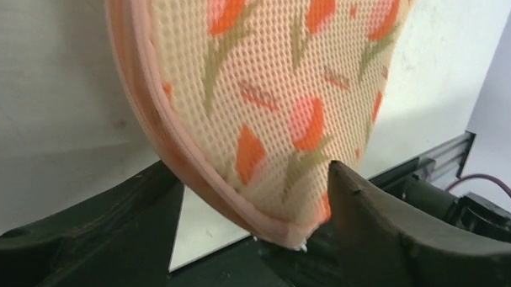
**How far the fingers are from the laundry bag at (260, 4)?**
6.3 cm

